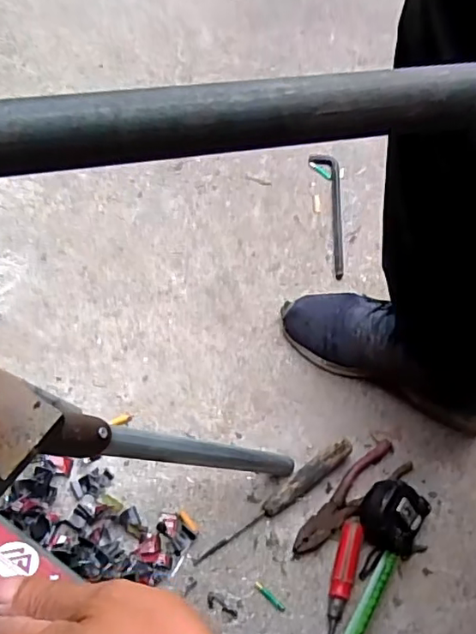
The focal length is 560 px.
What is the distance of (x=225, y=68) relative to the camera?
0.986 meters

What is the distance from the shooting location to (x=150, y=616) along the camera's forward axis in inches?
8.31

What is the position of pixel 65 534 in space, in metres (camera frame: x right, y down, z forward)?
(-0.194, 0.244, 0.590)

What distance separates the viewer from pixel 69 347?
73.4cm

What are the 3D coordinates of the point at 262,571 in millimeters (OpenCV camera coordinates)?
(28, 286, 602)

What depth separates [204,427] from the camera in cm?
67.4

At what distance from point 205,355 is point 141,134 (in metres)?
0.566

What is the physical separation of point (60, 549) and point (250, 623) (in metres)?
0.221

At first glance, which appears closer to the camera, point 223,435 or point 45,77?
point 223,435

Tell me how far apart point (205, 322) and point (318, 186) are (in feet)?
0.949

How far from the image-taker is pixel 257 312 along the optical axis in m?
0.783

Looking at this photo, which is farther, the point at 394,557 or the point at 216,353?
the point at 216,353

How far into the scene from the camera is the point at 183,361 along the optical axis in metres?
0.719

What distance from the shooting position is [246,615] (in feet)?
1.870

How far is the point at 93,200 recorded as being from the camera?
2.745 ft

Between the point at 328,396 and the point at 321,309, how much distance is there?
0.110m

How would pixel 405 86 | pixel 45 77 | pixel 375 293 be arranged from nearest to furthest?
pixel 405 86
pixel 375 293
pixel 45 77

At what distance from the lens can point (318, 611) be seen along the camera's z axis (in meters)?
0.583

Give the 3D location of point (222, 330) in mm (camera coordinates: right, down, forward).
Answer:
(-22, 21, 760)

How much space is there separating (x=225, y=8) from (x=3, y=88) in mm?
425

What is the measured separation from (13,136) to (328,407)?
1.970 feet

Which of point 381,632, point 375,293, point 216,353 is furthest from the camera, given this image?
point 375,293

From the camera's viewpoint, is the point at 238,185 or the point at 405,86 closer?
the point at 405,86
